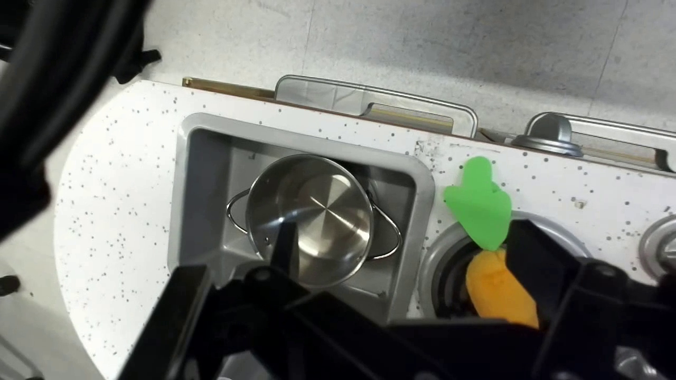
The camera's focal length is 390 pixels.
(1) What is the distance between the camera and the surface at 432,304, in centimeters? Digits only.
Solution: 31.9
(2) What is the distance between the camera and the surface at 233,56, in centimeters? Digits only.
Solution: 96.2
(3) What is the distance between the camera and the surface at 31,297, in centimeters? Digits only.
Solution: 146.4
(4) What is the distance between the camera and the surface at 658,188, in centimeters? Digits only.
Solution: 26.3
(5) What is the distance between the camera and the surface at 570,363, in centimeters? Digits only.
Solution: 7.4
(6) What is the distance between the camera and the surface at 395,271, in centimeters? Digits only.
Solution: 34.7
